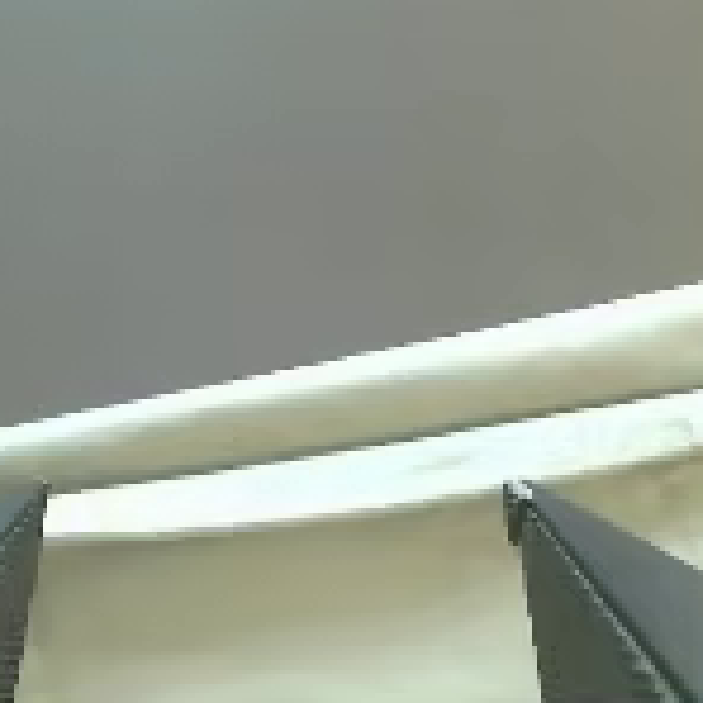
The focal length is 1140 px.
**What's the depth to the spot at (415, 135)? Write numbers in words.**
Three hundred eighty millimetres

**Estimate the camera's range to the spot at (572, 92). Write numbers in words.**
Three hundred eighty-seven millimetres

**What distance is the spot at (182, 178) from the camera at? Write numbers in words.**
Three hundred seventy-one millimetres

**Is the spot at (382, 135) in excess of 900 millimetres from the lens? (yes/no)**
No

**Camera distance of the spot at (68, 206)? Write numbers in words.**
Three hundred sixty-six millimetres

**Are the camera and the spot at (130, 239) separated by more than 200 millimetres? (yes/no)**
Yes

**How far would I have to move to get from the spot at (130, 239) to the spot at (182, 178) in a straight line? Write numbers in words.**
Twenty-seven millimetres

